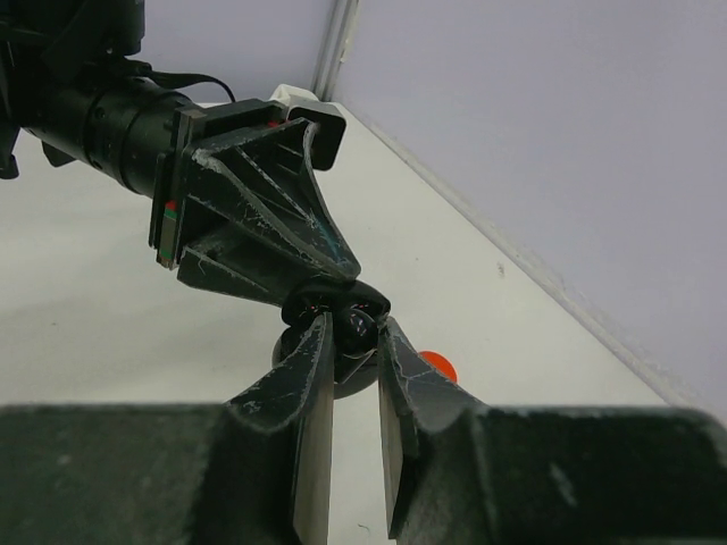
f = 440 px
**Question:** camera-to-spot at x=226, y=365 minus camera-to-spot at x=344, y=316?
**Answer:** roughly 0.203 metres

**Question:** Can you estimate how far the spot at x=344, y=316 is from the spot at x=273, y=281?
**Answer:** roughly 0.048 metres

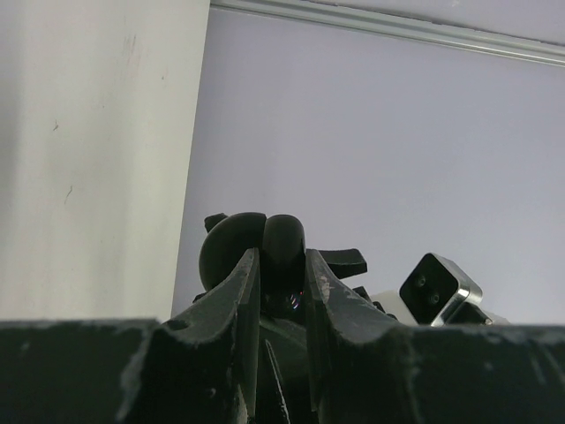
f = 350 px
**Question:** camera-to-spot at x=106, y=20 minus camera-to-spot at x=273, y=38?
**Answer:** roughly -0.389 metres

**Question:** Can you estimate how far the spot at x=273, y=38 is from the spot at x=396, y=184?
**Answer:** roughly 0.391 metres

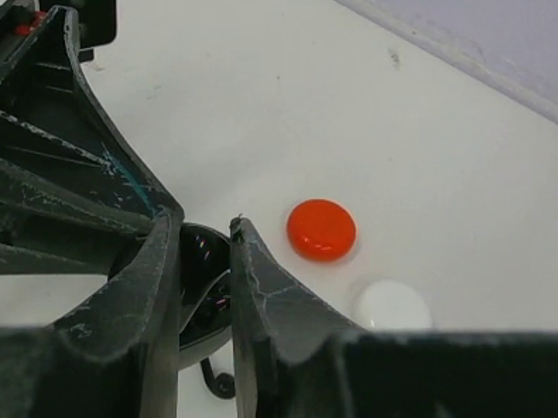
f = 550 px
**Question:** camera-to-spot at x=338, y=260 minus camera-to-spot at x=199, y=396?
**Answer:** roughly 0.071 metres

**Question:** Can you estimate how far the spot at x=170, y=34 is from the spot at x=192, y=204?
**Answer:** roughly 0.211 metres

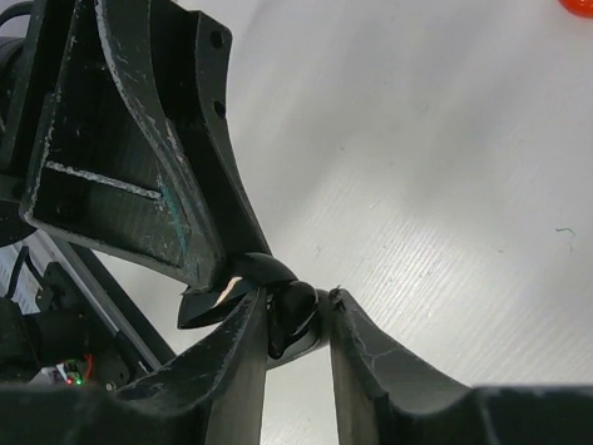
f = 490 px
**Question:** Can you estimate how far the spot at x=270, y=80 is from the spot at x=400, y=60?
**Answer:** roughly 0.120 metres

